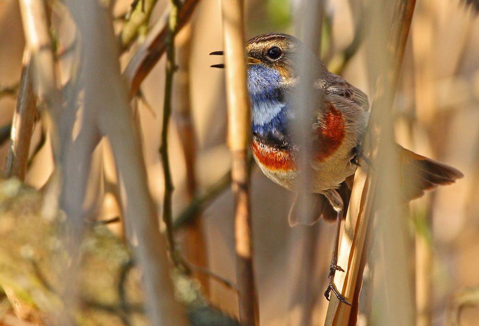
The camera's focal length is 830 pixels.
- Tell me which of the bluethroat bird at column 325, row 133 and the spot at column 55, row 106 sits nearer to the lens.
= spot at column 55, row 106
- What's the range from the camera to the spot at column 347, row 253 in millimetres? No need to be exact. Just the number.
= 277
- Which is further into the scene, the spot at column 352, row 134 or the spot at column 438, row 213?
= spot at column 438, row 213
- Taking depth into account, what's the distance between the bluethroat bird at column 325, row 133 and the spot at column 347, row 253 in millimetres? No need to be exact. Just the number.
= 61
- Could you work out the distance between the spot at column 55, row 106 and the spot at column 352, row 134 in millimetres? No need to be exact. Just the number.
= 119
